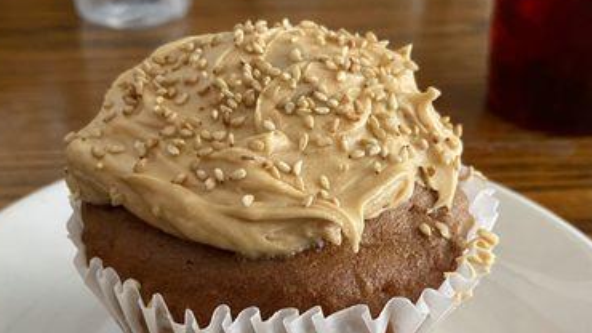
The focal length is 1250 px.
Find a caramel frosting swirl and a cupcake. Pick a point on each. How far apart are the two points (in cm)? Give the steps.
Caramel frosting swirl: at (268, 138), depth ~ 23.0 cm
Cupcake: at (277, 229), depth ~ 22.5 cm
Gap in the image plane ~ 1.7 cm
Depth gap = 23.0 - 22.5 = 0.5 cm
Total distance = sqrt(gap in the image plane**2 + depth gap**2) = sqrt(1.7**2 + 0.5**2) = 1.8 cm
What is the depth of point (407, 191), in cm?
23.3
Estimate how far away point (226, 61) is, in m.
0.249
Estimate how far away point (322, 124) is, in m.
0.235
